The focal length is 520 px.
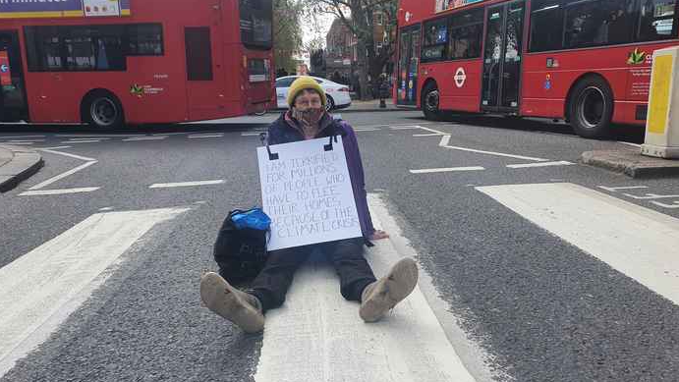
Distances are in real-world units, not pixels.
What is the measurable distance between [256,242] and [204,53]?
10.2 m

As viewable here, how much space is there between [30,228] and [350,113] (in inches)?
651

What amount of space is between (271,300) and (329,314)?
326 millimetres

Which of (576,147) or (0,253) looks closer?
(0,253)

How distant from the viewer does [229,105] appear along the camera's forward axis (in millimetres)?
12478

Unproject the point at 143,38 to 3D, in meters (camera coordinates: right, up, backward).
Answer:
(-4.74, 3.69, -12.51)

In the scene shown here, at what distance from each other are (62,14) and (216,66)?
4.01m

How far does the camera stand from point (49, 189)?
660 centimetres

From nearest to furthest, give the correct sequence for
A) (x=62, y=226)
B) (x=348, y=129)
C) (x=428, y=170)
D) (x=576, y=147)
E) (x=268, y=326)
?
(x=268, y=326) < (x=348, y=129) < (x=62, y=226) < (x=428, y=170) < (x=576, y=147)

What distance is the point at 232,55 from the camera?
12.2 meters

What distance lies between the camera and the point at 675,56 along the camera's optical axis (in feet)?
21.1

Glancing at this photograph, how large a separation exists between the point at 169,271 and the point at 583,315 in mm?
2533

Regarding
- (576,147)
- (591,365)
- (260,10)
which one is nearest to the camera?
(591,365)

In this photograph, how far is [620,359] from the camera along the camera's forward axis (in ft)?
7.59

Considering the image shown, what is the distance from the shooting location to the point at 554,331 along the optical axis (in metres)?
2.57

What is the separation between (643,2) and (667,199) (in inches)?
200

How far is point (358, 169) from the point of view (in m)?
3.61

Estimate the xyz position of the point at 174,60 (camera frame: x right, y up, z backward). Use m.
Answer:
(-4.00, 3.16, -12.49)

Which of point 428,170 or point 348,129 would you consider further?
point 428,170

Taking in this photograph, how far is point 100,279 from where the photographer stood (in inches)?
133

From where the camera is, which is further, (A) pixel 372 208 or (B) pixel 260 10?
(B) pixel 260 10

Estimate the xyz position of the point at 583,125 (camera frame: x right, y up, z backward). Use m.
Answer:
(4.76, 1.29, -10.19)

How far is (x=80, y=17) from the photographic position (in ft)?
41.0
